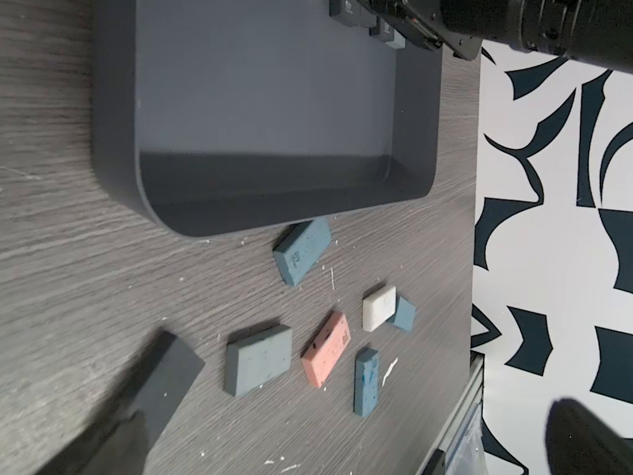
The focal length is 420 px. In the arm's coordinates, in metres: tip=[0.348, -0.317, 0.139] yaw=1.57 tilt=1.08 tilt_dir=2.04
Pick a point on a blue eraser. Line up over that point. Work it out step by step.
Blue eraser: pixel (366, 383)
Going straight down, the gripper lands at: (65, 322)
Offset right in the picture ≈ 0.228 m
Offset up in the picture ≈ -0.121 m
Picture right, in the arm's axes = (cos(yaw), sin(yaw)) = (cos(1.57), sin(1.57)) = (0.001, 1.000)
Picture up, in the arm's axes = (-sin(yaw), cos(yaw)) = (-1.000, 0.001)
Move = offset right * picture right + offset up * picture up = 0.228 * (0.001, 1.000) + (-0.121) * (-1.000, 0.001) = (0.121, 0.228) m
Goal = tip + move = (0.348, -0.317) + (0.121, 0.228) = (0.469, -0.089) m
Distance to move = sqrt(0.121^2 + 0.228^2) = 0.258 m
Lined up before moving (within 0.02 m)? 0.258 >= 0.02, so no
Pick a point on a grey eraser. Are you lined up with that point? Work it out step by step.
Grey eraser: pixel (258, 355)
Going straight down, the gripper lands at: (65, 322)
Offset right in the picture ≈ 0.095 m
Offset up in the picture ≈ -0.046 m
Picture right, in the arm's axes = (cos(yaw), sin(yaw)) = (cos(1.57), sin(1.57)) = (0.001, 1.000)
Picture up, in the arm's axes = (-sin(yaw), cos(yaw)) = (-1.000, 0.001)
Move = offset right * picture right + offset up * picture up = 0.095 * (0.001, 1.000) + (-0.046) * (-1.000, 0.001) = (0.046, 0.095) m
Goal = tip + move = (0.348, -0.317) + (0.046, 0.095) = (0.394, -0.222) m
Distance to move = sqrt(0.046^2 + 0.095^2) = 0.106 m
Lined up (within 0.02 m)? 0.106 >= 0.02, so no
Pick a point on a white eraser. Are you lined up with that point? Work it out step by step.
White eraser: pixel (379, 305)
Going straight down, the gripper lands at: (65, 322)
Offset right in the picture ≈ 0.248 m
Offset up in the picture ≈ -0.063 m, ignoring height (the point only appears above the landing spot because of the viewpoint)
Picture right, in the arm's axes = (cos(yaw), sin(yaw)) = (cos(1.57), sin(1.57)) = (0.001, 1.000)
Picture up, in the arm's axes = (-sin(yaw), cos(yaw)) = (-1.000, 0.001)
Move = offset right * picture right + offset up * picture up = 0.248 * (0.001, 1.000) + (-0.063) * (-1.000, 0.001) = (0.063, 0.248) m
Goal = tip + move = (0.348, -0.317) + (0.063, 0.248) = (0.411, -0.069) m
Distance to move = sqrt(0.063^2 + 0.248^2) = 0.256 m
Lined up (within 0.02 m)? 0.256 >= 0.02, so no
